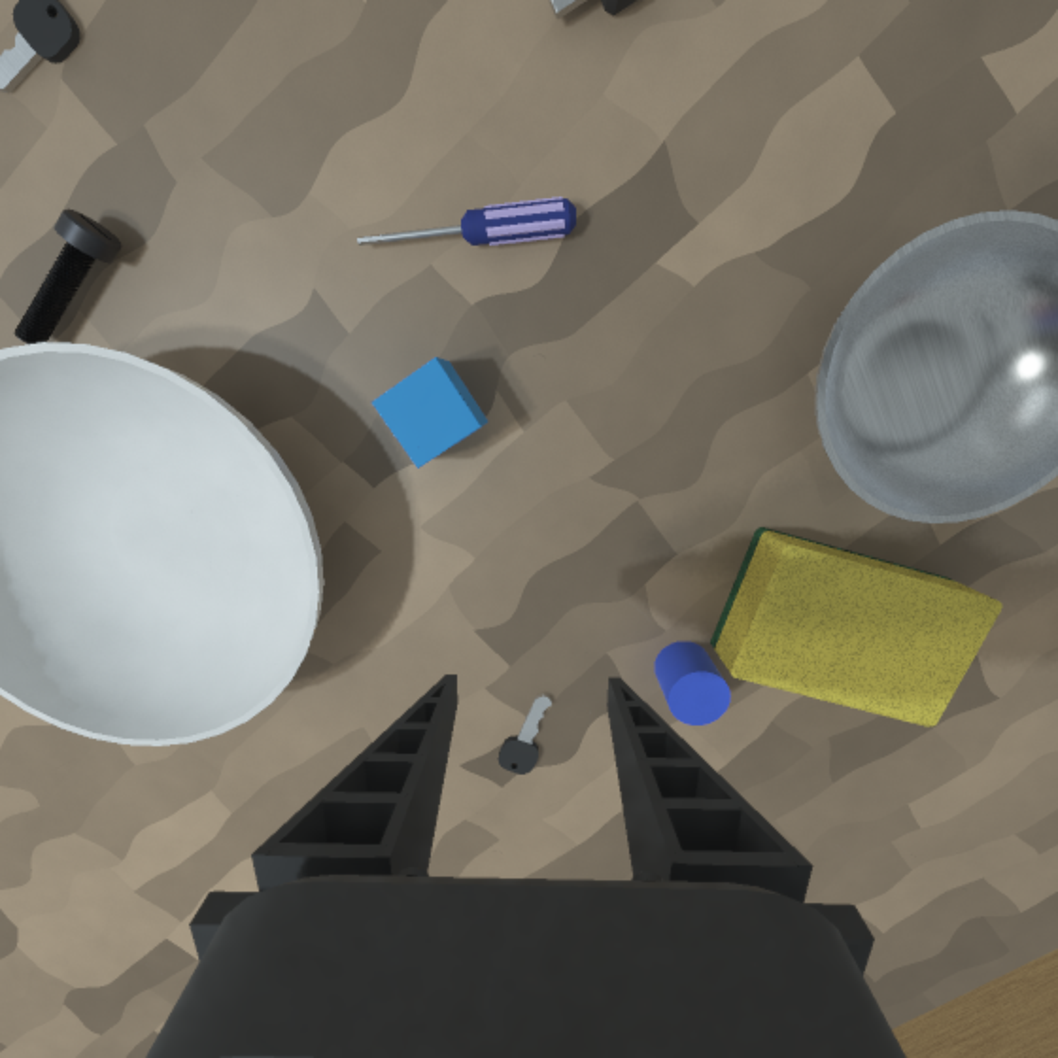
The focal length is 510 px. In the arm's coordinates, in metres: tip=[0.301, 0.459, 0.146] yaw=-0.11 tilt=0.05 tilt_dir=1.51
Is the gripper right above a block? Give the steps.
Block: at (429, 410)
Where the gripper would land: (534, 571)
Error right in the picture: about -0.042 m
Error up in the picture: about 0.077 m
Picture right, in the arm's axes = (cos(yaw), sin(yaw)) = (cos(-0.11), sin(-0.11)) = (0.994, -0.110)
Picture up, in the arm's axes = (-sin(yaw), cos(yaw)) = (0.110, 0.994)
Move = error right * picture right + error up * picture up = -0.042 * (0.994, -0.110) + 0.077 * (0.110, 0.994) = (-0.033, 0.081) m
Target = tip + move = (0.301, 0.459) + (-0.033, 0.081) = (0.268, 0.540) m
Distance to move = sqrt((-0.033)^2 + 0.081^2) = 0.087 m
Lined up (within 0.02 m)? 0.087 >= 0.02, so no
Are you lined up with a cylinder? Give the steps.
Cylinder: at (692, 682)
Where the gripper would land: (534, 571)
Error right in the picture: about 0.071 m
Error up in the picture: about -0.041 m
Picture right, in the arm's axes = (cos(yaw), sin(yaw)) = (cos(-0.11), sin(-0.11)) = (0.994, -0.110)
Picture up, in the arm's axes = (-sin(yaw), cos(yaw)) = (0.110, 0.994)
Move = error right * picture right + error up * picture up = 0.071 * (0.994, -0.110) + (-0.041) * (0.110, 0.994) = (0.066, -0.049) m
Target = tip + move = (0.301, 0.459) + (0.066, -0.049) = (0.367, 0.410) m
Distance to move = sqrt(0.066^2 + (-0.049)^2) = 0.082 m
Lined up (within 0.02 m)? 0.082 >= 0.02, so no
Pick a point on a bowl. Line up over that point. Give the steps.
Bowl: at (144, 550)
Where the gripper would land: (534, 571)
Error right in the picture: about -0.185 m
Error up in the picture: about 0.010 m
Picture right, in the arm's axes = (cos(yaw), sin(yaw)) = (cos(-0.11), sin(-0.11)) = (0.994, -0.110)
Picture up, in the arm's axes = (-sin(yaw), cos(yaw)) = (0.110, 0.994)
Move = error right * picture right + error up * picture up = -0.185 * (0.994, -0.110) + 0.010 * (0.110, 0.994) = (-0.183, 0.030) m
Target = tip + move = (0.301, 0.459) + (-0.183, 0.030) = (0.118, 0.489) m
Distance to move = sqrt((-0.183)^2 + 0.030^2) = 0.185 m
Already lined up (within 0.02 m)? 0.185 >= 0.02, so no
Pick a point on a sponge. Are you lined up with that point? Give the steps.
Sponge: at (851, 628)
Where the gripper would land: (534, 571)
Error right in the picture: about 0.135 m
Error up in the picture: about -0.012 m
Picture right, in the arm's axes = (cos(yaw), sin(yaw)) = (cos(-0.11), sin(-0.11)) = (0.994, -0.110)
Picture up, in the arm's axes = (-sin(yaw), cos(yaw)) = (0.110, 0.994)
Move = error right * picture right + error up * picture up = 0.135 * (0.994, -0.110) + (-0.012) * (0.110, 0.994) = (0.133, -0.027) m
Target = tip + move = (0.301, 0.459) + (0.133, -0.027) = (0.434, 0.432) m
Distance to move = sqrt(0.133^2 + (-0.027)^2) = 0.136 m
Lined up (within 0.02 m)? 0.136 >= 0.02, so no
